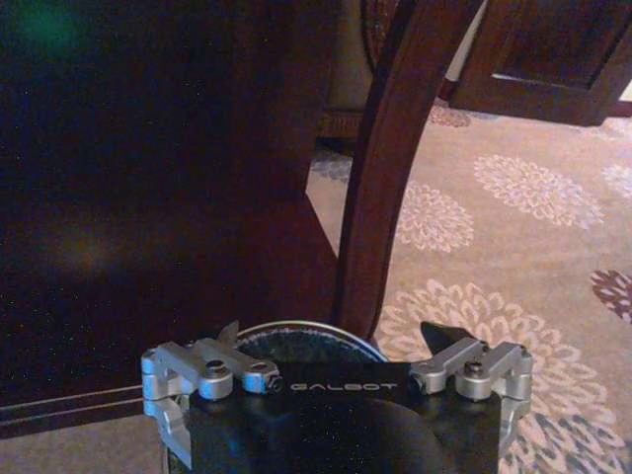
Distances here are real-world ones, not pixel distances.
The segment joining point (547, 390) and point (157, 24) has a length of 89 cm.
Point (294, 284) sits 69 cm from the camera.
Of point (572, 97) and point (601, 314), the more distant from the viewpoint is point (572, 97).
